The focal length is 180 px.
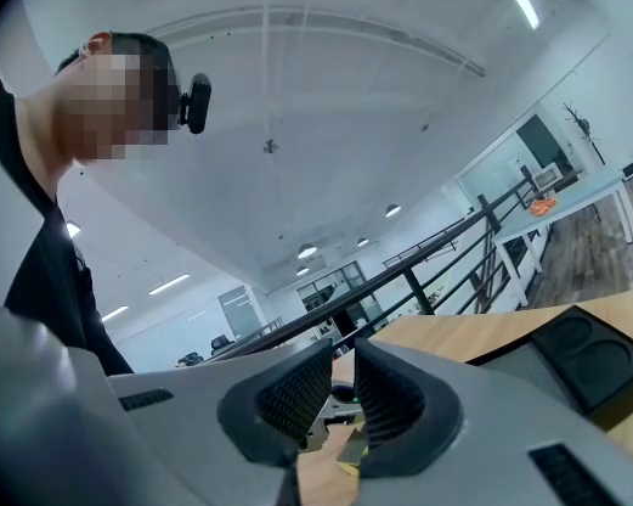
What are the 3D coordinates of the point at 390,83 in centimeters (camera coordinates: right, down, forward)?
(118.9, -296.3, 233.2)

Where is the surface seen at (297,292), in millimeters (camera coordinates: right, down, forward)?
(-811, 1616, 7518)

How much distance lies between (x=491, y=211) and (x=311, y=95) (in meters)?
2.895

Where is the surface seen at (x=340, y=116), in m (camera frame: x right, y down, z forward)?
(0.368, -2.417, 2.783)

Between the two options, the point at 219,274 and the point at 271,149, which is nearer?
the point at 271,149

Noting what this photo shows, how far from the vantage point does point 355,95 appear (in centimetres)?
244.5

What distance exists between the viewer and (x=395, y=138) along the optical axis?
12.666 ft

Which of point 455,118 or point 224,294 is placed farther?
point 224,294

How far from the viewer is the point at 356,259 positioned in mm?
7952

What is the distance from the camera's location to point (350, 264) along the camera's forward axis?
784.8 cm

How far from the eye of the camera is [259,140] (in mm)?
2656

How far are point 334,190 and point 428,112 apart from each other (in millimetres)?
3221

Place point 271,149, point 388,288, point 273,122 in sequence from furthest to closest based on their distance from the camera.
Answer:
point 388,288, point 273,122, point 271,149

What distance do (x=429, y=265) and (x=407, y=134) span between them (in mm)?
4656

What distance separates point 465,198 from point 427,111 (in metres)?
3.366

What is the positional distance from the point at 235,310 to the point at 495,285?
6702mm

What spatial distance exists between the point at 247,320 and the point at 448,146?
7598 millimetres

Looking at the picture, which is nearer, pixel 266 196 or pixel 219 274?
pixel 266 196

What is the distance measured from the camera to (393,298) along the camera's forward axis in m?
8.118

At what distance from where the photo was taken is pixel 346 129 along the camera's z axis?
10.292 feet

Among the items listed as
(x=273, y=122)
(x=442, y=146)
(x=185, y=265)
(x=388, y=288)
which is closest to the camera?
(x=273, y=122)

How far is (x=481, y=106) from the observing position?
253.3 cm

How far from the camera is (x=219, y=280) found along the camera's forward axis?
5462 mm
